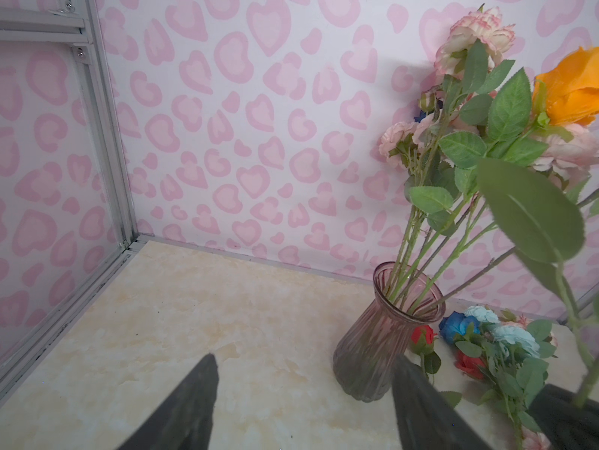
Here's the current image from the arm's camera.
Query: Which way does the ribbed purple vase at (377, 336) have to go in the picture to reach the orange rose at (585, 83)? Up or down?
Result: up
Query: In comparison with the ribbed purple vase at (377, 336), is the orange rose at (585, 83) positioned left or right in the photo?
Result: right
Query: Seen from the camera, does the orange rose at (585, 83) appear closer or farther than the ribbed purple vase at (377, 336)?
Result: closer
